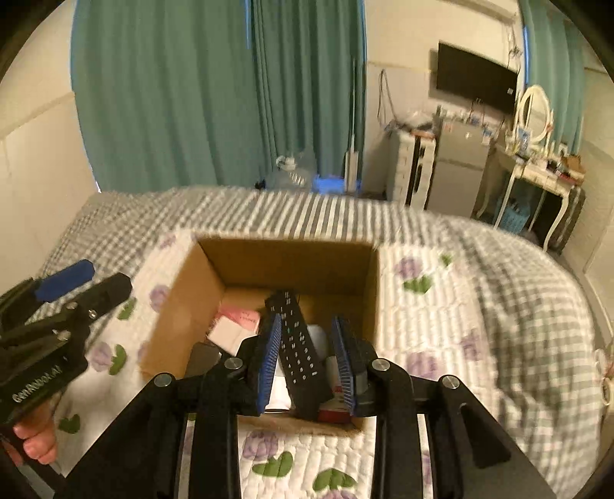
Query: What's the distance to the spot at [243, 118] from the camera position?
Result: 1.628 m
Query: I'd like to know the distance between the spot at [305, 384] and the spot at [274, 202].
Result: 0.383 m
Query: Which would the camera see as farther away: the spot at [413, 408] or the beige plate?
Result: can't see any beige plate
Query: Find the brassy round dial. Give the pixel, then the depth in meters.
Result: no brassy round dial visible
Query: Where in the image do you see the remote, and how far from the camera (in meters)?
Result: [297, 346], 0.252 m
